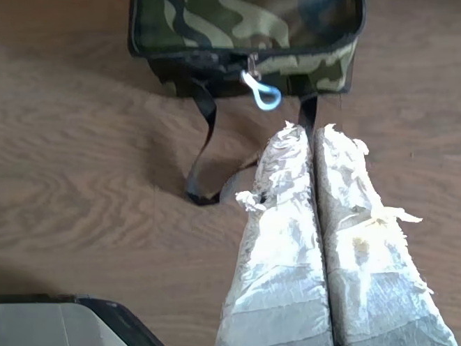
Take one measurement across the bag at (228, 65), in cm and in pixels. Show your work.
Physical size: about 27.9 cm
Endpoints: (151, 70), (353, 59)
Size in pixels = sqrt((353 - 151)^2 + (70 - 59)^2) = 202 px
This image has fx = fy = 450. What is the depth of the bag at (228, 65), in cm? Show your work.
Depth = focal length * physical size / size in pixels = 450 * 27.9 / 202 = 62.2 cm
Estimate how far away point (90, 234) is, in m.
0.702
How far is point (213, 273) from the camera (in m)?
0.667
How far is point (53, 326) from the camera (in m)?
0.413
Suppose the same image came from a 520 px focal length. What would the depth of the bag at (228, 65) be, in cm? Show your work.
Depth = focal length * physical size / size in pixels = 520 * 27.9 / 202 = 71.8 cm
